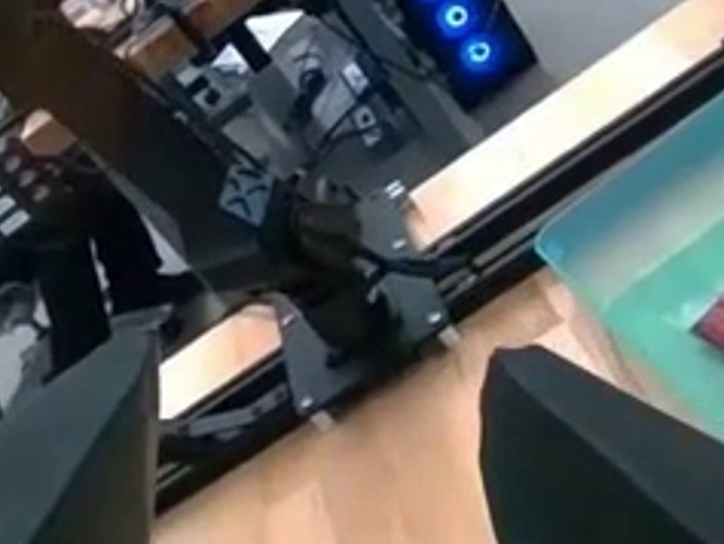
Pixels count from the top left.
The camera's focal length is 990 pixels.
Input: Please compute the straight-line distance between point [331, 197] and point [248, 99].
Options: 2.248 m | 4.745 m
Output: 2.248 m
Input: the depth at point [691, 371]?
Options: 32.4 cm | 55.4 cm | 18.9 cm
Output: 55.4 cm
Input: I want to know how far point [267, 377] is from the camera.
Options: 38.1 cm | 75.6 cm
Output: 75.6 cm
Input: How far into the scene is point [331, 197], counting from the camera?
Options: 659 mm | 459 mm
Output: 659 mm
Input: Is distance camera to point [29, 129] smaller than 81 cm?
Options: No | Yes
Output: No
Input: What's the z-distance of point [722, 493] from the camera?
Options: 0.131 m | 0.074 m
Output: 0.074 m
